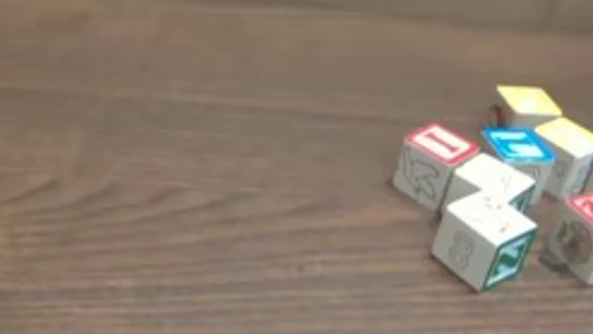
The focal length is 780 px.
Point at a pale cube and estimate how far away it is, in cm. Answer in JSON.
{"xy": [438, 150], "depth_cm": 40.4}
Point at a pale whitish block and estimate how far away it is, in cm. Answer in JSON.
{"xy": [486, 234], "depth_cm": 34.9}
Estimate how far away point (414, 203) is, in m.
0.413
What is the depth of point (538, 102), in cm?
45.8
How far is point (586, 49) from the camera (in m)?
0.609
